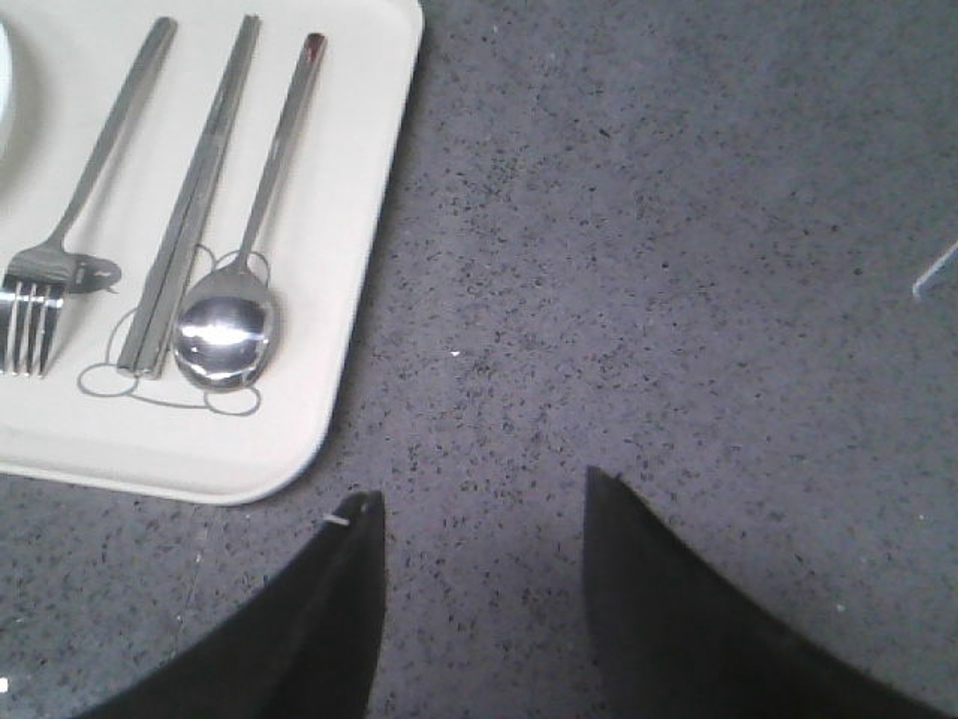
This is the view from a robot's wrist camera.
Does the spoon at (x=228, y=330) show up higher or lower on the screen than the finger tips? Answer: Higher.
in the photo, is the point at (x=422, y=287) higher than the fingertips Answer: Yes.
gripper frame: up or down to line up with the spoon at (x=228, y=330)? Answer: Down.
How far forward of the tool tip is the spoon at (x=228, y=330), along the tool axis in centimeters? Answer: 17.1 centimetres.
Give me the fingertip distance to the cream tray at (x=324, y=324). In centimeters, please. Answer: 19.2 centimetres.
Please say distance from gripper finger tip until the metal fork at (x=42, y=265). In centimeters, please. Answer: 25.4 centimetres.
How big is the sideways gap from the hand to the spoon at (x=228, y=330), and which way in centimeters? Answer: 9.9 centimetres to the left.
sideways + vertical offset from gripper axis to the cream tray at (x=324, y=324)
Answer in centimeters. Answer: 6.4 centimetres to the left / 2.5 centimetres down.
